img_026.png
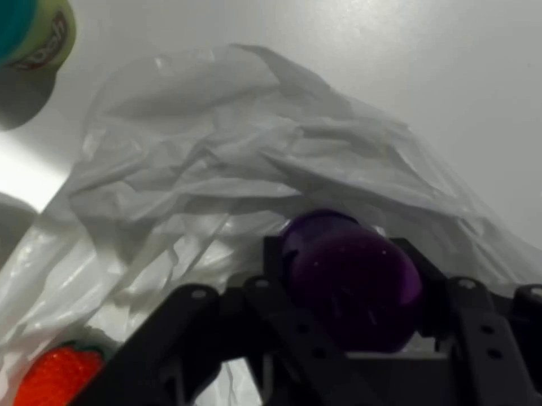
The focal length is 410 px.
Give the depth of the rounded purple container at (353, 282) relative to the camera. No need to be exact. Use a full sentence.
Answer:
From the viewpoint of this photo, the rounded purple container at (353, 282) is 13 centimeters away.
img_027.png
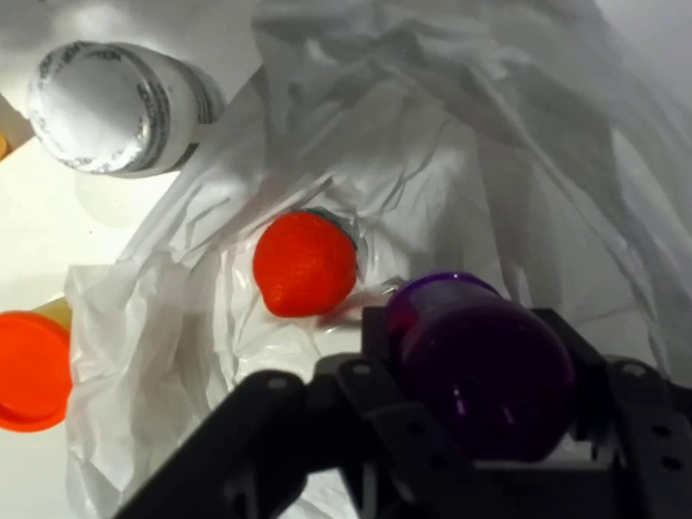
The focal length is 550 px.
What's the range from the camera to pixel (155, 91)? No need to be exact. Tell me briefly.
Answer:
The camera depth at pixel (155, 91) is 18 centimeters.
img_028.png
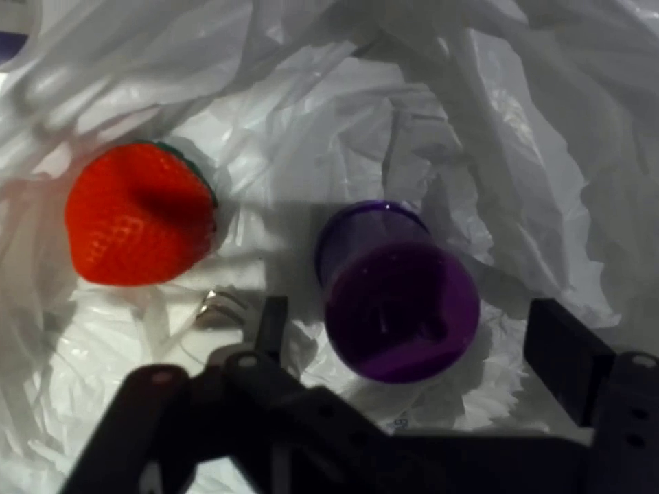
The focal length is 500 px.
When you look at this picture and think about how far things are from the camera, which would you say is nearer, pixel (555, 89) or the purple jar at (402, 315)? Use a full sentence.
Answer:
Comparing pixel (555, 89) with the purple jar at (402, 315), the nearer to the camera is the purple jar at (402, 315).
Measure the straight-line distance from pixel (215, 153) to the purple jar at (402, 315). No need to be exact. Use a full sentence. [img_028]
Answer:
Measured point to point, pixel (215, 153) and the purple jar at (402, 315) are 8 centimeters apart.
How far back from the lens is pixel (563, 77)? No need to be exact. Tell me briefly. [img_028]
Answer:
The range from the camera to pixel (563, 77) is 18 centimeters.
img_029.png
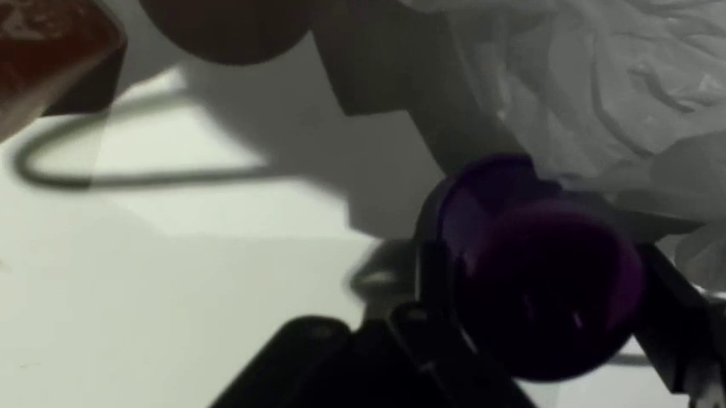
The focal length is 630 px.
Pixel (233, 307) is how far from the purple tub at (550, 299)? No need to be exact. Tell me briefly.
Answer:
Straight-line distance, the purple tub at (550, 299) to pixel (233, 307): 12 centimeters.
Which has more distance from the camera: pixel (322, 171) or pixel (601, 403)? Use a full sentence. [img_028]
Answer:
Comparing pixel (601, 403) with pixel (322, 171), the object at greater depth is pixel (322, 171).
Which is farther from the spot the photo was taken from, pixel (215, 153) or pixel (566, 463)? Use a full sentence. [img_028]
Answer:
Between pixel (215, 153) and pixel (566, 463), the one lying at greater depth is pixel (215, 153).
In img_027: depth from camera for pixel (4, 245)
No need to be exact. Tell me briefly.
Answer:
The picture puts pixel (4, 245) at a depth of 27 centimeters.
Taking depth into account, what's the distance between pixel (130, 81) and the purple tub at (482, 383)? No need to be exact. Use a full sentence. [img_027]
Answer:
The 3D distance between pixel (130, 81) and the purple tub at (482, 383) comes to 14 centimeters.
